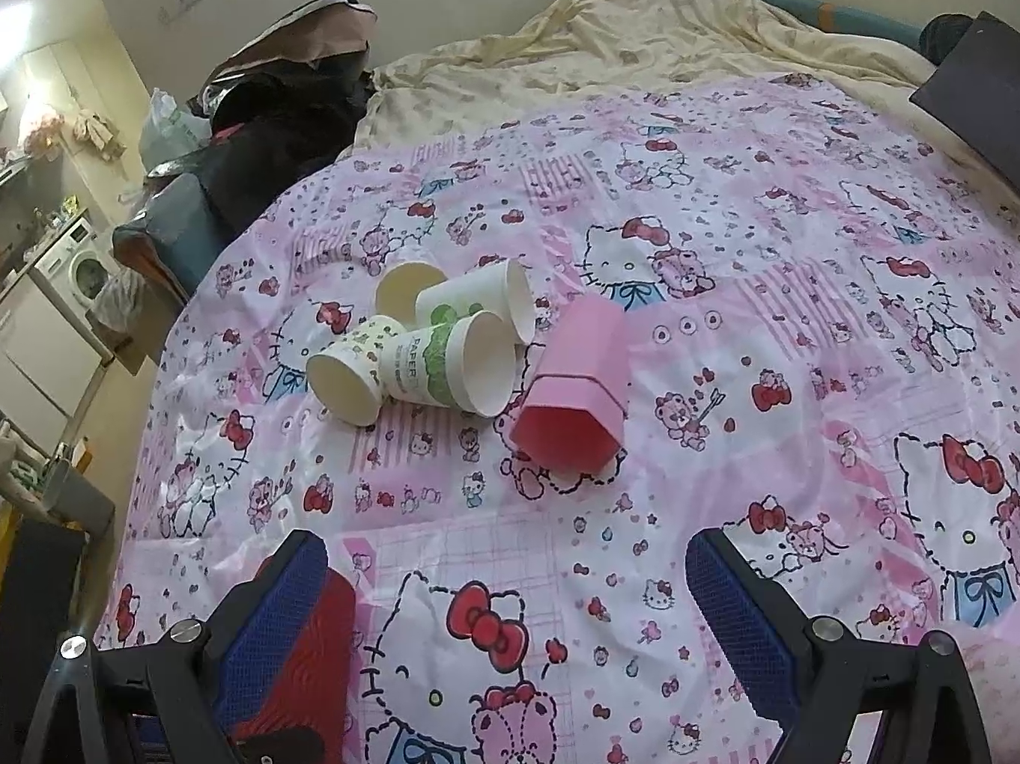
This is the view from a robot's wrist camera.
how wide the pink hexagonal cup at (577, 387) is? 2.3 inches
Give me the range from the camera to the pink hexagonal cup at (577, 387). 10.1 inches
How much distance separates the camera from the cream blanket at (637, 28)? 37.4 inches
